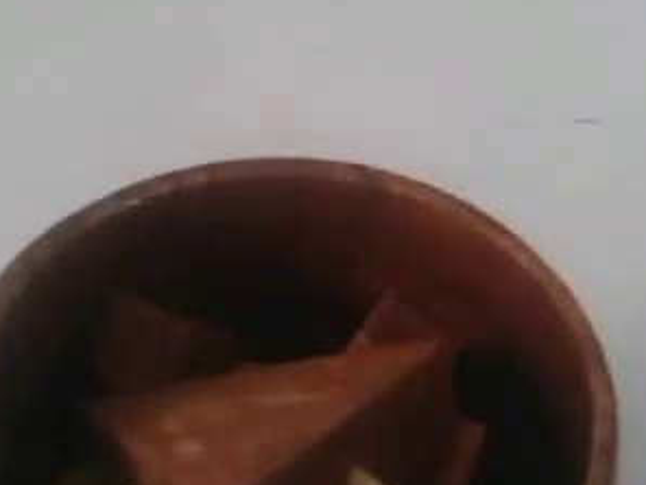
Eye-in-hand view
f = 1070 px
For point (271, 296) and point (297, 405), how much farther from the camera is the first?
A: 1.5 cm
B: 3.2 cm
C: 6.9 cm
D: 0.7 cm

B

Check whether point (352, 210) lies at a greater depth than point (245, 60).
A: No
B: Yes

A

Depth reading at point (642, 5)?
A: 48.1 cm
B: 20.9 cm
C: 73.1 cm
D: 31.7 cm

D

In the actual world, point (245, 60) is how far from point (428, 217)?
A: 35.2 cm
B: 8.9 cm
C: 17.7 cm

C

Could you estimate how far point (428, 217) is from the camera?
A: 12.8 cm
B: 6.5 cm

A

